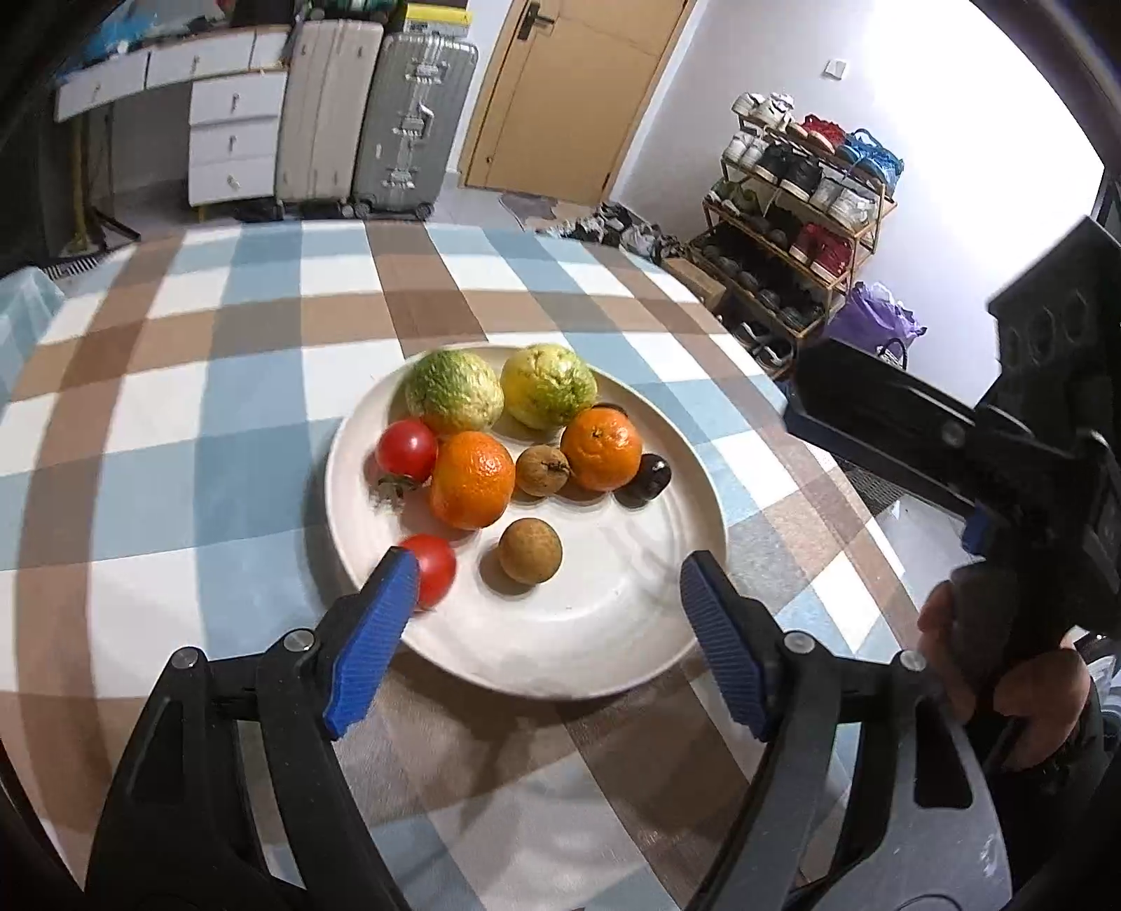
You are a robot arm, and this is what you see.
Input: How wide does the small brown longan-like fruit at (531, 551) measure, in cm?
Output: 2.7 centimeters
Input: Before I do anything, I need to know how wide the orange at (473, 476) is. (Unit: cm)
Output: 3.3 centimeters
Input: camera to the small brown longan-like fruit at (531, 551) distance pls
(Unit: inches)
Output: 6.7 inches
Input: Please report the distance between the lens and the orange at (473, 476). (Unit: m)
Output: 0.167 meters
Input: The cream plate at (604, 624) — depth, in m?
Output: 0.183 meters
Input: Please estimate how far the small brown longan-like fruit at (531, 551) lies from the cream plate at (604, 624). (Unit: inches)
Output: 2.1 inches
